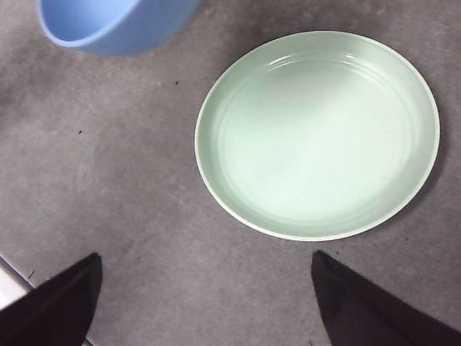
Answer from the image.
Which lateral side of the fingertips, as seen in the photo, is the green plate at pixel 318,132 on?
right
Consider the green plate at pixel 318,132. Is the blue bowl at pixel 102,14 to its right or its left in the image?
left
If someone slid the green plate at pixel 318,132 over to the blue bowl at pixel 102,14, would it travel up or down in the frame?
up
